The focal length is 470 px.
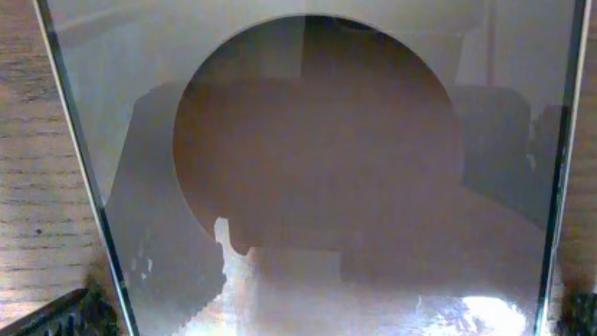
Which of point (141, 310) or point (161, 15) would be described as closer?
point (161, 15)

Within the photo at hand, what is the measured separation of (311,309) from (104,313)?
0.04m

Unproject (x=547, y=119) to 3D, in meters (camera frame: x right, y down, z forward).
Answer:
(0.039, -0.008, 0.069)

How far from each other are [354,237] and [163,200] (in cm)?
3.3

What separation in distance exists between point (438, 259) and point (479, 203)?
0.043ft

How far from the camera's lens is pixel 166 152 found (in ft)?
0.26

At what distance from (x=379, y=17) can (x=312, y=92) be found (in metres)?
0.01

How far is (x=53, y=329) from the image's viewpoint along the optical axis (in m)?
0.08

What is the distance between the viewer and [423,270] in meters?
0.08

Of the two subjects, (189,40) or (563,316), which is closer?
(189,40)

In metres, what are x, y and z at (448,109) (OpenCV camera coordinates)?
(0.023, -0.009, 0.070)

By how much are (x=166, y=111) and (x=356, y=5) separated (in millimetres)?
34

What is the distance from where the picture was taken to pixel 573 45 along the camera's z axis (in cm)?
6.4

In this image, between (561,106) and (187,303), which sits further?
(187,303)

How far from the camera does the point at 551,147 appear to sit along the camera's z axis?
0.233 ft

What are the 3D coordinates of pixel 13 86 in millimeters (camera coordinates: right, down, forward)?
(-48, -14, 85)

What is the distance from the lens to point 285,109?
74 mm

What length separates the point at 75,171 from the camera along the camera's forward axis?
0.09 m

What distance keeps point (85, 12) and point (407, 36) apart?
46 millimetres

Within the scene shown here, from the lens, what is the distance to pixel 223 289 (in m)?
0.09

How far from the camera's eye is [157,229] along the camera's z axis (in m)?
0.09
